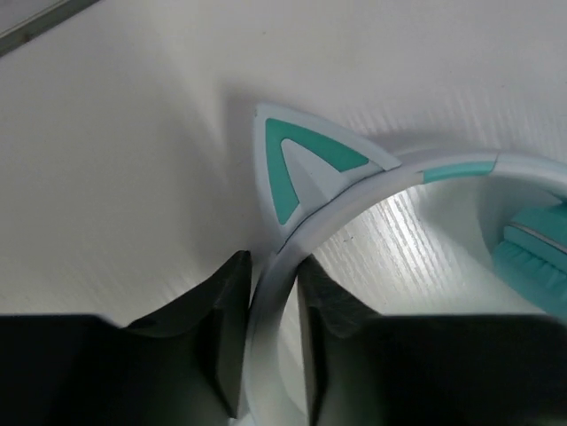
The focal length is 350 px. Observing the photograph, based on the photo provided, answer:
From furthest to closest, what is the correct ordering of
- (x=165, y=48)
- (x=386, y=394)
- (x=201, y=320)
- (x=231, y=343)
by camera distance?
(x=165, y=48) > (x=231, y=343) > (x=201, y=320) > (x=386, y=394)

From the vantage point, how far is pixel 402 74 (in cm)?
13.4

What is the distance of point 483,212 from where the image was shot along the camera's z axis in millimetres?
155

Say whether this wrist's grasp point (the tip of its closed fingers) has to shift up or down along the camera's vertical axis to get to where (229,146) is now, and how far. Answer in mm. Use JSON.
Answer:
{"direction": "up", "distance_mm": 44}

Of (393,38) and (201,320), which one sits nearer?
(201,320)

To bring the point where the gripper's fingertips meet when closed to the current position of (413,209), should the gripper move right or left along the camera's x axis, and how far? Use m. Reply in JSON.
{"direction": "right", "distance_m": 0.061}

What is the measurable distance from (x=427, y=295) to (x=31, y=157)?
0.576ft

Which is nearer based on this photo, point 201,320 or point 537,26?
point 201,320

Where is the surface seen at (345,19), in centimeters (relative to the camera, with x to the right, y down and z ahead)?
(2.2, -7.2, 12.6)

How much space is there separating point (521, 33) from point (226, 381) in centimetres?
16.5

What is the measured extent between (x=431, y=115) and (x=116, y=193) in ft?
0.422

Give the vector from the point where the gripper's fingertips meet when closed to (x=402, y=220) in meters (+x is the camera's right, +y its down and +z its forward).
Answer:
(0.057, -0.015, 0.002)

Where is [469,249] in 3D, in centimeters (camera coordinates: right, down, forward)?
(8.6, 1.5, 16.0)

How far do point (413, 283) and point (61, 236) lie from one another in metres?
0.152

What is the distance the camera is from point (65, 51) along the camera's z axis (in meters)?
0.118

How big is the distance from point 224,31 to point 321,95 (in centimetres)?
4.1

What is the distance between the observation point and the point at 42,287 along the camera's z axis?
140 mm

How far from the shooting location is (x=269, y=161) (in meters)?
0.121

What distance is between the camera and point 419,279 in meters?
0.162

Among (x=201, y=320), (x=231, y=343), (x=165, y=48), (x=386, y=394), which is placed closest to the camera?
(x=386, y=394)

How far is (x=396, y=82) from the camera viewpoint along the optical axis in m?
0.134

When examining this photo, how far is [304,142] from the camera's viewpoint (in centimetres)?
11.8

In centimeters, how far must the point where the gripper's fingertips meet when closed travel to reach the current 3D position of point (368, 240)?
4.3

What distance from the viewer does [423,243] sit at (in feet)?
0.513

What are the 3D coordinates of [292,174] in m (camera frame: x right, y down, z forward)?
(0.002, -0.015, 0.120)

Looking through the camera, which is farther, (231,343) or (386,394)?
(231,343)

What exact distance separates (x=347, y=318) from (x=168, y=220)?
0.294 ft
